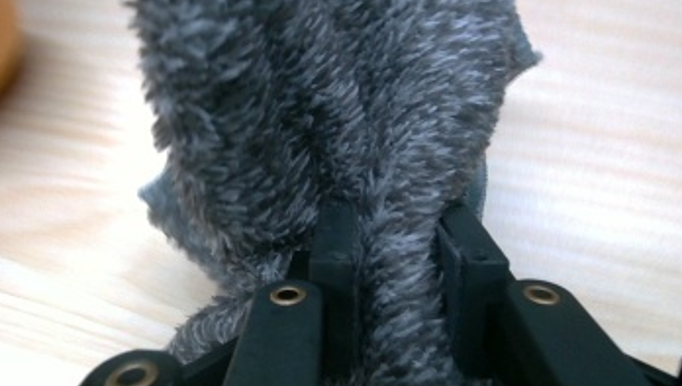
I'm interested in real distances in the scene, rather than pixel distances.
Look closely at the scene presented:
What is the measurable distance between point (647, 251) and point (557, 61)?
95 mm

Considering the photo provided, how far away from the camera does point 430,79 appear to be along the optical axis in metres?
0.09

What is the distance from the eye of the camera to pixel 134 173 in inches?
6.98

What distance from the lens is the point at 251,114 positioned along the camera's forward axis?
0.08 metres

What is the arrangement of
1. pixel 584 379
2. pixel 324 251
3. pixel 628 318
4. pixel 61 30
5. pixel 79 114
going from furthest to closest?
pixel 61 30, pixel 79 114, pixel 628 318, pixel 324 251, pixel 584 379

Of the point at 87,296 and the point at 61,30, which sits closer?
the point at 87,296

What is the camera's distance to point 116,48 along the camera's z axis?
20.9cm

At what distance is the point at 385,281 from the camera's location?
85mm

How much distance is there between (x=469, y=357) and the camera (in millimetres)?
77

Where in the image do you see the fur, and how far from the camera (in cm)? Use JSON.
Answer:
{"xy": [332, 91], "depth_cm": 8.9}

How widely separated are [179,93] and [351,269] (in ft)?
0.14

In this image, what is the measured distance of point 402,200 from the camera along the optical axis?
0.290 ft

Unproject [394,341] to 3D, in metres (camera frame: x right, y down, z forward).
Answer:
(0.010, 0.028, 0.080)

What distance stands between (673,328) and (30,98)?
277 mm

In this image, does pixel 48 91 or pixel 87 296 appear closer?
pixel 87 296

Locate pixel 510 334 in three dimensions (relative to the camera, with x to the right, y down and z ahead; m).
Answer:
(0.026, 0.022, 0.064)

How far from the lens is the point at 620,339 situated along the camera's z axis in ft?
0.47

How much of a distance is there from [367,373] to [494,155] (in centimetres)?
12.3
